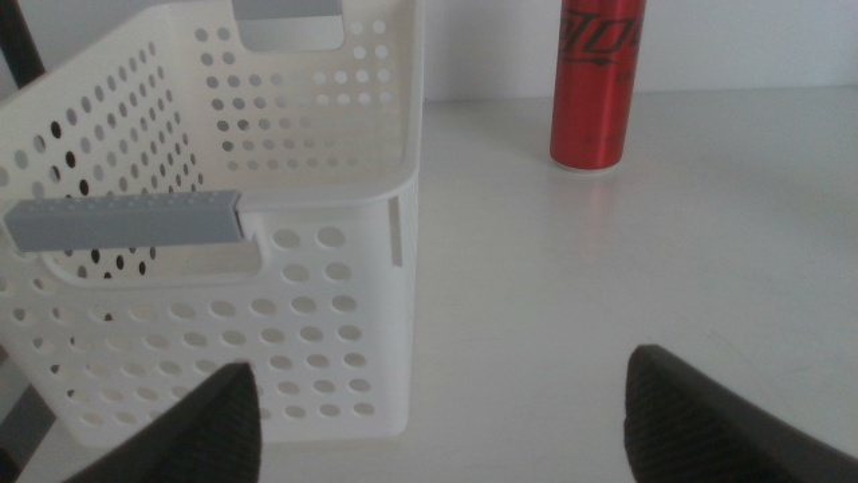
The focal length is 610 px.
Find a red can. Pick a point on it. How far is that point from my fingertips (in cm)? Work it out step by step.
Where the fingertips would meet: at (454, 389), depth ≈ 11.9 cm
Red can: at (603, 22), depth ≈ 38.7 cm
Forward = object depth - fingertip depth = 38.7 - 11.9 = 26.8 cm
Right of the fingertips ≈ 10.3 cm
Down from the fingertips ≈ -16.9 cm
Straight-line distance = sqrt(forward^2 + right^2 + down^2) = sqrt(26.8^2 + 10.3^2 + (-16.9)^2) = 33.3 cm
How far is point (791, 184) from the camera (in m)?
0.45
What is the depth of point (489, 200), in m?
0.45
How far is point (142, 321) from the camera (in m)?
0.22
